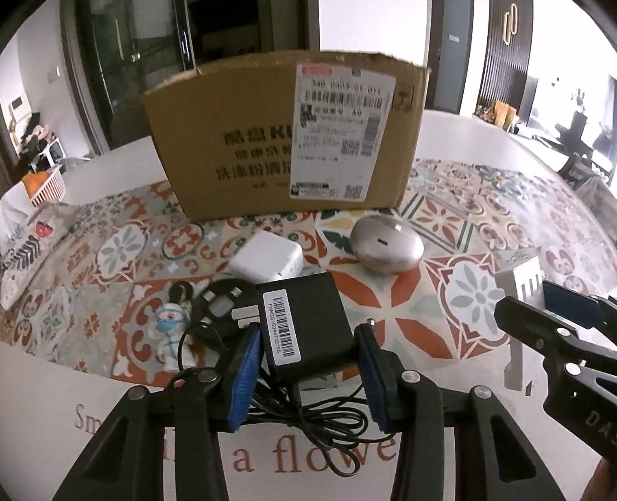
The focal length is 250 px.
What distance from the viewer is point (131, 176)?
1.198 feet

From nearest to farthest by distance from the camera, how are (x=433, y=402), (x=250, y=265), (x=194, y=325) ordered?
(x=433, y=402) < (x=194, y=325) < (x=250, y=265)

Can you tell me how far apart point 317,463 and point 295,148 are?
9.03 inches

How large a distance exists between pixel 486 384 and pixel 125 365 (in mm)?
283

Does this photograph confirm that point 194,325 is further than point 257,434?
Yes

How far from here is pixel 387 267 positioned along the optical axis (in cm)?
18.5

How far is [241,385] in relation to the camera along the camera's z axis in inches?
2.92

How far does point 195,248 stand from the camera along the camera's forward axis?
227 mm

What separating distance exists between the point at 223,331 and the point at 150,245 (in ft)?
0.533

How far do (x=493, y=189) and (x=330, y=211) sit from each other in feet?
0.875

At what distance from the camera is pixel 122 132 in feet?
1.790

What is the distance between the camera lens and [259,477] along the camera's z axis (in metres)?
0.102

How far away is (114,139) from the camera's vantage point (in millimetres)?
551

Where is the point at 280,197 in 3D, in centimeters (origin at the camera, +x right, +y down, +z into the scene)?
(-2.7, -5.1, 23.6)

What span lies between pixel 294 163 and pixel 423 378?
7.40 inches

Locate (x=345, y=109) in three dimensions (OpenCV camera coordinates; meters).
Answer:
(0.028, -0.110, 0.170)

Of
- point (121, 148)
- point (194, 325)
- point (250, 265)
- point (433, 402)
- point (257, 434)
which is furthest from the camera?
point (121, 148)

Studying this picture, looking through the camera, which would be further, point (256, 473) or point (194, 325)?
point (194, 325)

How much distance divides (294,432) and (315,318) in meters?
0.081

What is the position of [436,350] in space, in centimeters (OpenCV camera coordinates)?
(9.3, 7.1, 15.3)

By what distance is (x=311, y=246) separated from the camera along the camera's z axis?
0.733ft

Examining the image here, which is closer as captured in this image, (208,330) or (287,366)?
(287,366)

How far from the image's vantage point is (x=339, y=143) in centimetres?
19.4
